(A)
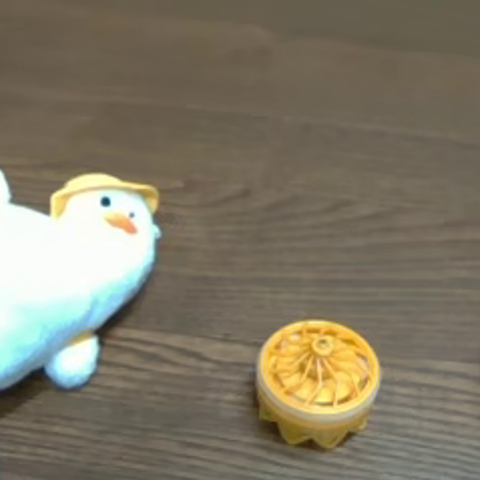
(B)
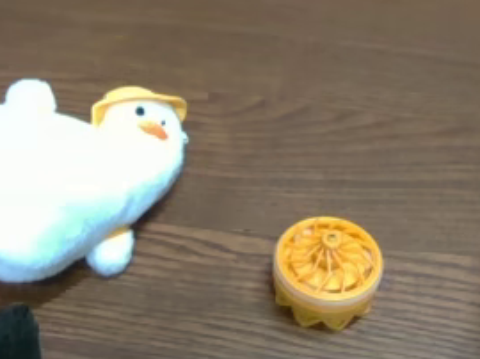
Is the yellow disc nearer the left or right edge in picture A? right
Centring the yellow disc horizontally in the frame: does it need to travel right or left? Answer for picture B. left
